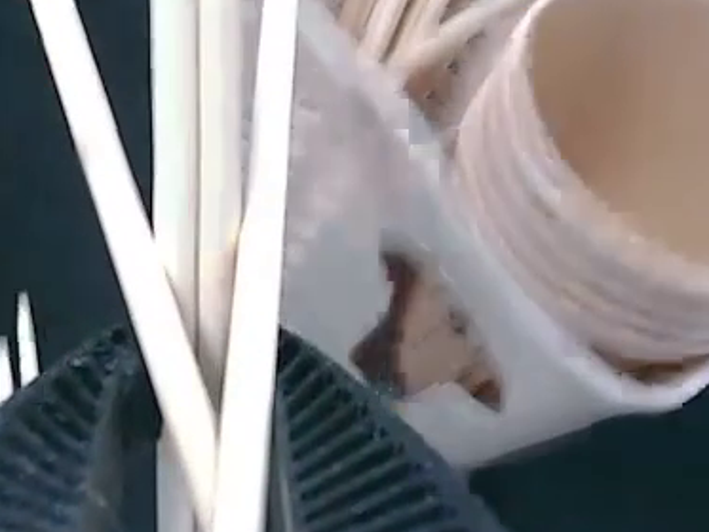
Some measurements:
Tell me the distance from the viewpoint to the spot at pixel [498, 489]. It's 319 millimetres away.
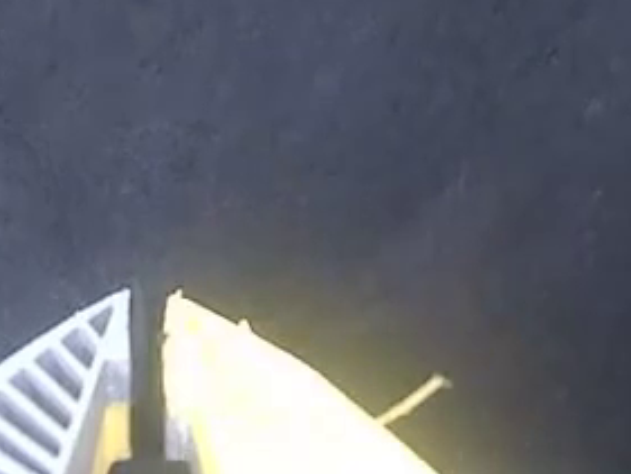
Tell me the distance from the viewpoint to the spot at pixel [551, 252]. It's 177 millimetres away.
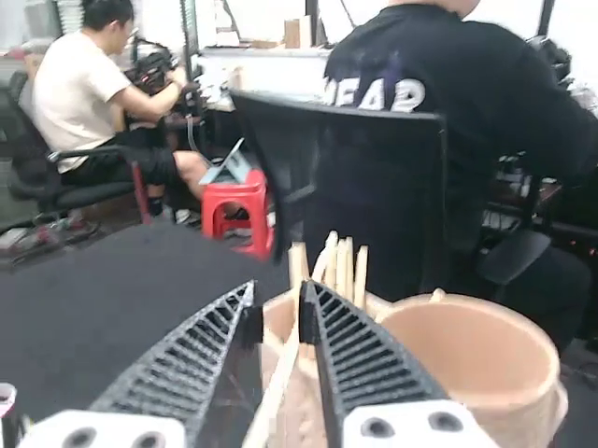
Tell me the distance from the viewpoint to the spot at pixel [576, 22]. It's 1515 millimetres away.
